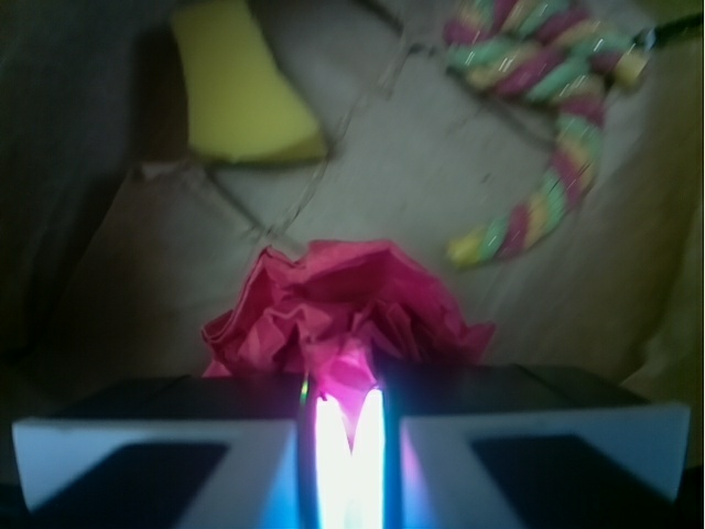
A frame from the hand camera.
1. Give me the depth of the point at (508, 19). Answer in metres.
about 0.142 m
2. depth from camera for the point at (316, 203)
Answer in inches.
about 6.3 in
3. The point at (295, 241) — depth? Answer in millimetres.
about 159 mm
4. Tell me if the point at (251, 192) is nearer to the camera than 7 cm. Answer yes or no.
no
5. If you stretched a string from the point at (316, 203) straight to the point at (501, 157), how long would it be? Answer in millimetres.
about 88 mm
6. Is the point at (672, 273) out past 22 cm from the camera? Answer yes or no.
no
